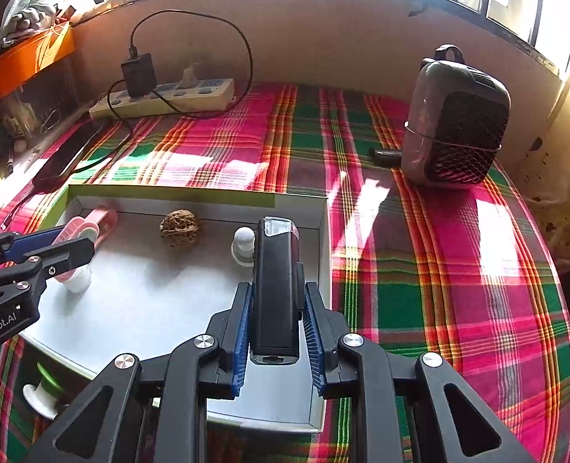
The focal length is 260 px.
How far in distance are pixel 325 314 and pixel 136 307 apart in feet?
0.46

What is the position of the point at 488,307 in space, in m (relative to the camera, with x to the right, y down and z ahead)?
(0.170, 0.065, 0.164)

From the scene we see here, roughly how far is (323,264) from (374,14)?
0.39 metres

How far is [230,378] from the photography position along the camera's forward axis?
6.6cm

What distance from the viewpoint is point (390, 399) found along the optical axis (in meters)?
0.05

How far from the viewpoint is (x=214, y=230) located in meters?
0.20

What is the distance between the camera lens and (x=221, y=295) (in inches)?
6.66

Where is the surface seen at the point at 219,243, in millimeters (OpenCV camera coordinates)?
(-49, 9, 193)

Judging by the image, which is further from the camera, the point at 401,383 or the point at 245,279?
the point at 245,279

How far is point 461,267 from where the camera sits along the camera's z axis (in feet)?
0.62

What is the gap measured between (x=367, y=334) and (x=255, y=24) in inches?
17.71

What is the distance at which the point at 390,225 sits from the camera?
21.5cm

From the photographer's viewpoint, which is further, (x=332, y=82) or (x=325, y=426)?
(x=332, y=82)

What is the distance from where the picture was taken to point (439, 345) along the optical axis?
0.15 metres

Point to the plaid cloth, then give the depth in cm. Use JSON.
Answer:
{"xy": [426, 279], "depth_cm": 18.2}

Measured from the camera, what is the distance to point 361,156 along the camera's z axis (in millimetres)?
277

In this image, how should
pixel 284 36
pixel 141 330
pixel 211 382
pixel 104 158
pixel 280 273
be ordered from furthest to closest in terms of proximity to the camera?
pixel 284 36
pixel 104 158
pixel 141 330
pixel 280 273
pixel 211 382
